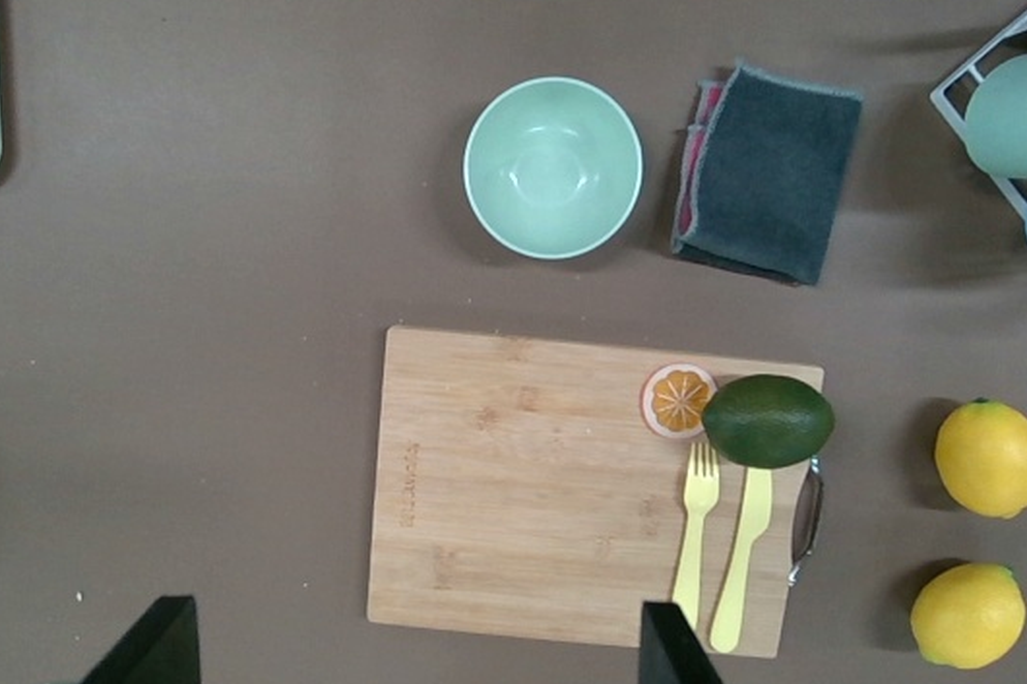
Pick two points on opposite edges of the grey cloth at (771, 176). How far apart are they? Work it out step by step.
True size ≈ 11.0 cm
Endpoints: (694, 157), (839, 193)
Size in the image = √((839 − 694)² + (193 − 157)²) = 149 px
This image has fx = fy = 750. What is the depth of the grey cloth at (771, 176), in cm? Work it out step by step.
Depth = focal length × true size / size in the image = 750 × 11.0 / 149 = 55.4 cm
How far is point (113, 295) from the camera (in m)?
0.579
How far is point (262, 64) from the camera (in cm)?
55.3
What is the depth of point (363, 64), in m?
0.551
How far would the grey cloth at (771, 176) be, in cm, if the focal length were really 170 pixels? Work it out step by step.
Depth = focal length × true size / size in the image = 170 × 11.0 / 149 = 12.6 cm
